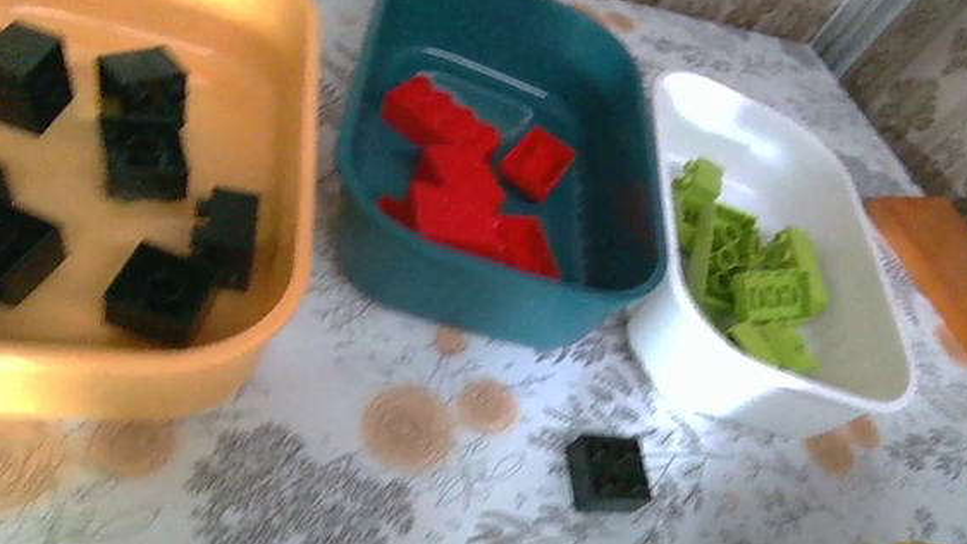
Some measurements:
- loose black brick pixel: x=608, y=472
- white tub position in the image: x=726, y=396
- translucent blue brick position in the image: Not visible.
